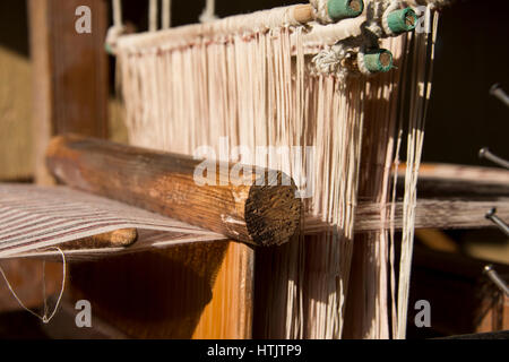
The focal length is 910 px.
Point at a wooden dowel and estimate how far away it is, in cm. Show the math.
Location: (180, 190)
Opposite edges: (46, 154), (298, 217)
Apparent span = sqrt((298 - 46)^2 + (217 - 154)^2) = 260 px
Actual span: about 25.0 cm
Depth = focal length * actual span / apparent span = 910 * 25.0 / 260 = 87.5 cm
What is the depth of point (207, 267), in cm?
86.4
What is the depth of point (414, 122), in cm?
86.4
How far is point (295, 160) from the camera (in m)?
0.85
